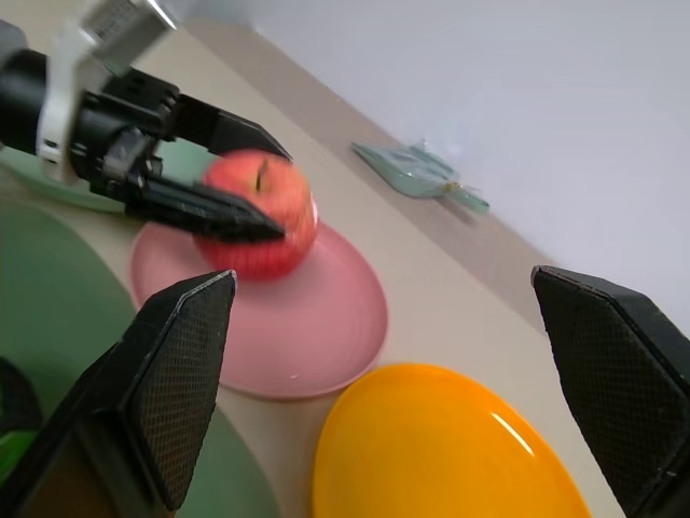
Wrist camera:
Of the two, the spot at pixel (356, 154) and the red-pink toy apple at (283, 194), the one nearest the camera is the red-pink toy apple at (283, 194).
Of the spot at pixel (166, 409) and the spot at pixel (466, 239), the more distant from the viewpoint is the spot at pixel (466, 239).
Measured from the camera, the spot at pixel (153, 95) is 206mm away.
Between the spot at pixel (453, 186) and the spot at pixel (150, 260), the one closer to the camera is the spot at pixel (150, 260).
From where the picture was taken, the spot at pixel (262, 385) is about 256mm away.
